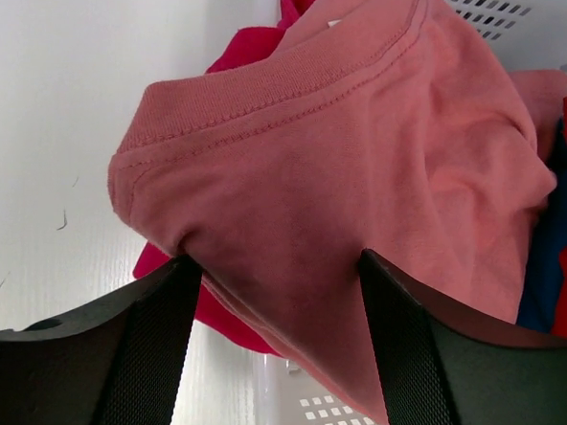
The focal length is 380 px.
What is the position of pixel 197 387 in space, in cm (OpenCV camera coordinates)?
(-6.8, 13.9, 30.0)

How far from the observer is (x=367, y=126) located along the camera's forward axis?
151 millimetres

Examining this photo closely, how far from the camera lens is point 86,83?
280 millimetres

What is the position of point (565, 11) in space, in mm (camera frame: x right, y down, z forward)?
(209, -149, 273)

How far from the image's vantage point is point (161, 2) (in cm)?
29.4

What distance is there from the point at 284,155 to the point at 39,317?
245 millimetres

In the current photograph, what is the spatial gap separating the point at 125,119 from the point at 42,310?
0.154m

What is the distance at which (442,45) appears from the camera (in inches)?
7.08

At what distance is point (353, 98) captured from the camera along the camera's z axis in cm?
14.5

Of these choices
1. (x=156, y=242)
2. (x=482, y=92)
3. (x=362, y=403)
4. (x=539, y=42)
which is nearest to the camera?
(x=156, y=242)

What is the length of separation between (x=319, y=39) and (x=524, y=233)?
0.158 m

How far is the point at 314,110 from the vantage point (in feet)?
0.449

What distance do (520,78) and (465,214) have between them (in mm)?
125

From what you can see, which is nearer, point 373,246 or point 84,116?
point 373,246

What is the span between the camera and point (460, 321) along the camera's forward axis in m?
0.077

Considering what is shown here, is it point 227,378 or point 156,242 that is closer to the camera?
point 156,242

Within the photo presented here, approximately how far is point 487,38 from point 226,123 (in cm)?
28.6

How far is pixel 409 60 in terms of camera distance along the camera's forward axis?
0.164 m

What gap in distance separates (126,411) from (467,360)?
0.069m

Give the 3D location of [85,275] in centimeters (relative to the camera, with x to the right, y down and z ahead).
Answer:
(-14.7, 4.7, 27.9)

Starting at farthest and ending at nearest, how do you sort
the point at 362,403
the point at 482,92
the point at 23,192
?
the point at 23,192, the point at 482,92, the point at 362,403

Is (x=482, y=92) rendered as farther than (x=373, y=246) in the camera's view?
Yes

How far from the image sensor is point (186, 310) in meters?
0.123
